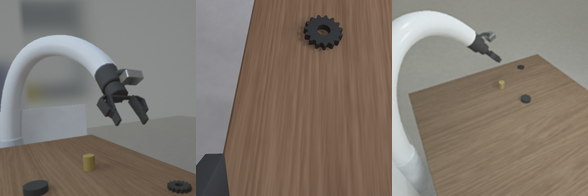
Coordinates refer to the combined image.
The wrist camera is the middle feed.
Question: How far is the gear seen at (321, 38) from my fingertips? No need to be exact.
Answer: ~17 cm

